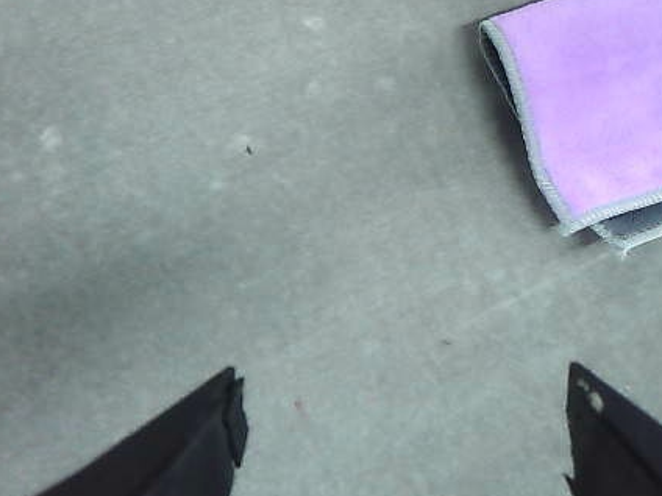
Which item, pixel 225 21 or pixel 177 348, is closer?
pixel 177 348

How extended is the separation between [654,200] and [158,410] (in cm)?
24.4

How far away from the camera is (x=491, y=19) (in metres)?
0.330

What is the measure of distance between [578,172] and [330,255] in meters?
0.124

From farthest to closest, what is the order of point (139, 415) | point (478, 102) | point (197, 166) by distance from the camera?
point (478, 102), point (197, 166), point (139, 415)

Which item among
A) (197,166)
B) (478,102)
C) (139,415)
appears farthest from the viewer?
(478,102)

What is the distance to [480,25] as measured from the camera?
0.334 meters

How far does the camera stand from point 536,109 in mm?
322

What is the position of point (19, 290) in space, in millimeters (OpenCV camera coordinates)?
(-124, 17, 301)

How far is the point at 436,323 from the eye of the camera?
318 millimetres

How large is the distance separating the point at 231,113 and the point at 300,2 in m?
0.066

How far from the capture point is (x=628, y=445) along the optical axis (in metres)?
0.094

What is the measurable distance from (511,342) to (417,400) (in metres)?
0.051

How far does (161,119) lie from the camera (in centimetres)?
32.1

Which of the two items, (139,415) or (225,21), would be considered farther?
(225,21)

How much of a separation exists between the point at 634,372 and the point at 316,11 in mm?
229

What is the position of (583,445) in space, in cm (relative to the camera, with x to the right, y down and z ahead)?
(3.9, 3.1, 10.9)

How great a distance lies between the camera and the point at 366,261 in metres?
0.320

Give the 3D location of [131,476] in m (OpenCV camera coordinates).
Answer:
(-0.024, 0.028, 0.092)

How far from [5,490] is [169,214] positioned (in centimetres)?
12.1

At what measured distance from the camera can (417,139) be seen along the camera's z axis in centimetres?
33.4

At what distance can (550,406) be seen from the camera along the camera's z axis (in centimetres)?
31.7
